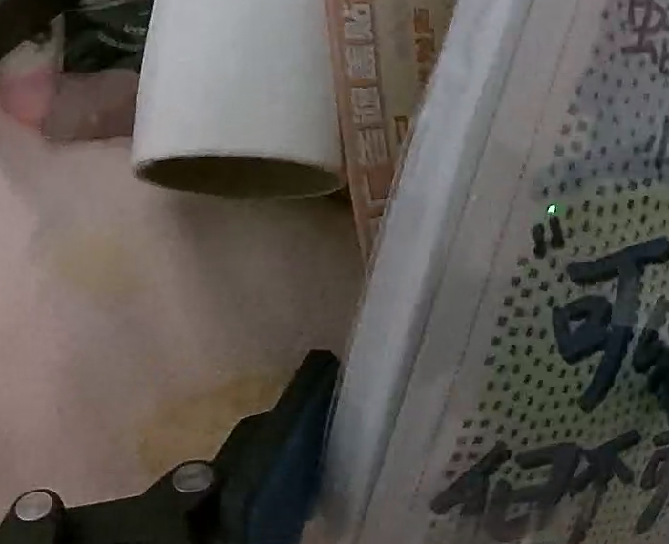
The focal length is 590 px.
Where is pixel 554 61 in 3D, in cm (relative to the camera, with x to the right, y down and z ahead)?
(3.3, -3.3, 8.3)

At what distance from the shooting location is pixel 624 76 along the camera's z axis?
87 mm

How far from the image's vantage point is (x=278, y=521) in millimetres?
83

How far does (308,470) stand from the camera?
0.098 meters

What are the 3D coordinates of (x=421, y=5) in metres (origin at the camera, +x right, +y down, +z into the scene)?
(0.016, -0.054, 0.110)

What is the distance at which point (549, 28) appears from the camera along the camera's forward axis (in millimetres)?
82

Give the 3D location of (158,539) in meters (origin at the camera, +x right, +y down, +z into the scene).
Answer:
(-0.026, 0.035, 0.071)

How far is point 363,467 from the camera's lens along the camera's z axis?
98 millimetres

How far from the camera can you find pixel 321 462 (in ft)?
0.340

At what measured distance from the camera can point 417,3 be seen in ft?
0.359

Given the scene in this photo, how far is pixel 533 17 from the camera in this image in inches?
3.18

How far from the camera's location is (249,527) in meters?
0.074
